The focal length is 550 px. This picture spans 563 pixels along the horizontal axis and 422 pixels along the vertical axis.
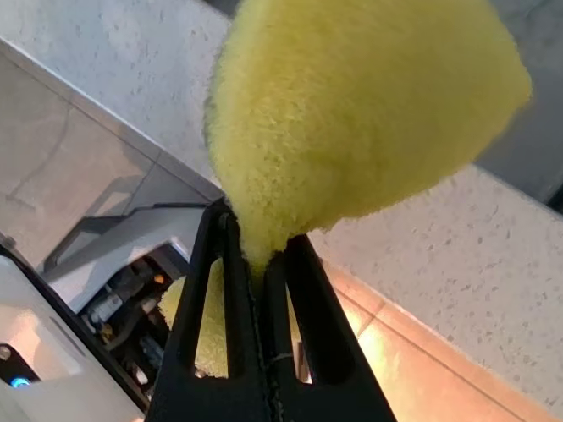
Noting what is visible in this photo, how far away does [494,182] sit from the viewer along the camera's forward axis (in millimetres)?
350

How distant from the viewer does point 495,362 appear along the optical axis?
349 mm

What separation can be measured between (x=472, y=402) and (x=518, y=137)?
2.425 ft

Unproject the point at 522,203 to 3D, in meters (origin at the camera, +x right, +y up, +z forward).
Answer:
(0.141, 0.004, 0.348)

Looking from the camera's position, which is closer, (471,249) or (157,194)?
(471,249)

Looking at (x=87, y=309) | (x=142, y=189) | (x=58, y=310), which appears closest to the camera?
(x=58, y=310)

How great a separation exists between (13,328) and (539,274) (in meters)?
0.347

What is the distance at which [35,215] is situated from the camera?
1251mm

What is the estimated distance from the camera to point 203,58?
1.221 ft

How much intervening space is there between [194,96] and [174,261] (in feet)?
1.901

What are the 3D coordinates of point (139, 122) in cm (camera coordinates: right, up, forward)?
(-10.0, 6.2, 37.8)

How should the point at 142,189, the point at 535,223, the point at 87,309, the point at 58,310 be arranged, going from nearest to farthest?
the point at 535,223
the point at 58,310
the point at 87,309
the point at 142,189

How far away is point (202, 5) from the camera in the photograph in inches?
14.73

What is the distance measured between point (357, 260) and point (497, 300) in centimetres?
8.5

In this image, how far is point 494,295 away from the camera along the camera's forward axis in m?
0.349

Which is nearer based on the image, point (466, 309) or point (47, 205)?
point (466, 309)

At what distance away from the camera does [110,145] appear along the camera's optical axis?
1258 millimetres

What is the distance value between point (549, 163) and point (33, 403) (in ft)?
1.575

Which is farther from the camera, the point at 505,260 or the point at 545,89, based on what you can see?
the point at 545,89

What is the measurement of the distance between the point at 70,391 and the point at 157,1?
26.7cm

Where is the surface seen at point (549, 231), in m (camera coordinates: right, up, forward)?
(0.154, -0.013, 0.346)

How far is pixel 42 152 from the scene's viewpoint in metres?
1.267

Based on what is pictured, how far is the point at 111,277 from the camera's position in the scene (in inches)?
34.85
